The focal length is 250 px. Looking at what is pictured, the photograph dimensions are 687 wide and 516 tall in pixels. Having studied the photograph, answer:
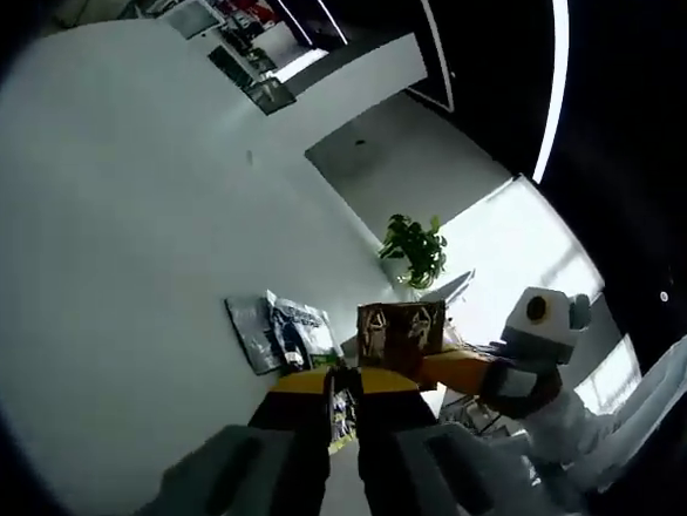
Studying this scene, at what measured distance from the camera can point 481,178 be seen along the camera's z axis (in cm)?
257.6

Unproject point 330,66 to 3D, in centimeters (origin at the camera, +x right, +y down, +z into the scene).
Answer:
(-16.7, -225.5, 227.7)

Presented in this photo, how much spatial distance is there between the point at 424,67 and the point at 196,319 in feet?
11.807

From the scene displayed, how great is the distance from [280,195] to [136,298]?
0.373 m

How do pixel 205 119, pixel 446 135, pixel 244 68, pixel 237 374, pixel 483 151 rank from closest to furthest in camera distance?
pixel 237 374 < pixel 205 119 < pixel 244 68 < pixel 483 151 < pixel 446 135

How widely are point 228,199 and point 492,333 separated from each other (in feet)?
8.570

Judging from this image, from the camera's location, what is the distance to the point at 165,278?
0.134 metres

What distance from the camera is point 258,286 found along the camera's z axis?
228mm

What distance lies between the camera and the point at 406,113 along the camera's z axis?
10.827 feet

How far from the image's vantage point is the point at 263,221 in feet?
1.056

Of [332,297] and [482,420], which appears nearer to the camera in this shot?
[332,297]

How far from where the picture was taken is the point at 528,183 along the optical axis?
2.316 m

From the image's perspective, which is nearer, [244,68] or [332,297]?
[332,297]

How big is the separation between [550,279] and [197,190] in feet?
9.647

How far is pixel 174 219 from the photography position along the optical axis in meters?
0.167

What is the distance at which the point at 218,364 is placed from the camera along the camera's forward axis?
0.441ft

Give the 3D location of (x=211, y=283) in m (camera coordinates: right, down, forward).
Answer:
(-0.103, 0.020, 0.173)

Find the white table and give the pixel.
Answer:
[108,243]
